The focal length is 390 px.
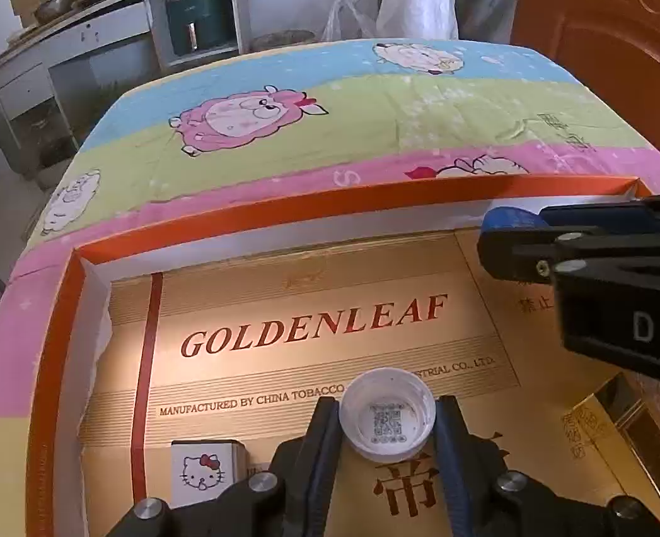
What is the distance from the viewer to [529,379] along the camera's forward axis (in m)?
0.13

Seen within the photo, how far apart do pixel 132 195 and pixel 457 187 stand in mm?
206

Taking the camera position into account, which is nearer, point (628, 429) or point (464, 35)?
point (628, 429)

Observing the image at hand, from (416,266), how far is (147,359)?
126 millimetres

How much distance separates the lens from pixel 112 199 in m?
0.24

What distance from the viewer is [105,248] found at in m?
0.16

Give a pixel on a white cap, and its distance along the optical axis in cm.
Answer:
(388, 423), 11.8 cm

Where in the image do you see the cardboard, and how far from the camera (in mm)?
(318, 322), 155 mm

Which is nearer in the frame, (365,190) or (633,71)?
(365,190)

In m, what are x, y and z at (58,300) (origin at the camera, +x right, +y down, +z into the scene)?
(-0.122, 0.010, 0.141)

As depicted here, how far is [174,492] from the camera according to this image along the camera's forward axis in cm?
10.2

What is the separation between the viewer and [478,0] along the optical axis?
1.13 metres

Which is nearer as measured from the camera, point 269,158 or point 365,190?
point 365,190

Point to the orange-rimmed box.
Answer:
[54, 372]

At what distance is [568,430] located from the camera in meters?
0.11

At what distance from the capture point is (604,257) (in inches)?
2.85

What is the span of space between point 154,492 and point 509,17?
152.6cm

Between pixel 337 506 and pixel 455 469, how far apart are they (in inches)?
1.97

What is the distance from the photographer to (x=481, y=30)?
3.853 ft

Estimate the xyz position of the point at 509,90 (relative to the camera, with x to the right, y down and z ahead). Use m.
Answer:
(0.158, -0.170, 0.304)
